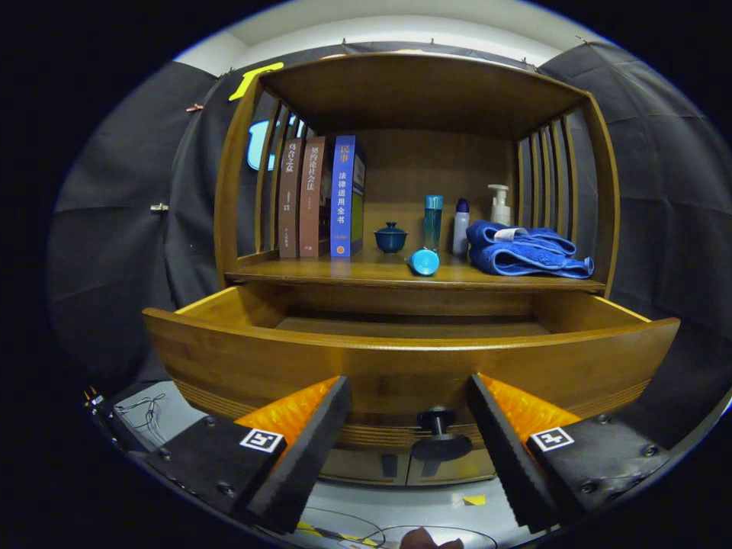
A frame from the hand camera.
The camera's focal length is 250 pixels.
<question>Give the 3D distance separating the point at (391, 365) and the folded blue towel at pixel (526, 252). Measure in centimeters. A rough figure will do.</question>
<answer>~26 centimeters</answer>
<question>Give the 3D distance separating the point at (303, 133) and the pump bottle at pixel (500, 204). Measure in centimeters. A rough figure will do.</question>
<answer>~49 centimeters</answer>
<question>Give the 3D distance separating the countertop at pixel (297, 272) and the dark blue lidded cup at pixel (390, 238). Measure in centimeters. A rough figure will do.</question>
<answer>~24 centimeters</answer>
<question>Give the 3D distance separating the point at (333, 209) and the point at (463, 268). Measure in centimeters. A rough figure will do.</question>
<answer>~26 centimeters</answer>
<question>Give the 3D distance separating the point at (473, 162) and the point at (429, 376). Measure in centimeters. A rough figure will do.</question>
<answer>~61 centimeters</answer>
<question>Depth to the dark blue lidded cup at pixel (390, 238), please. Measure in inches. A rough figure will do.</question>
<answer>~20 inches</answer>
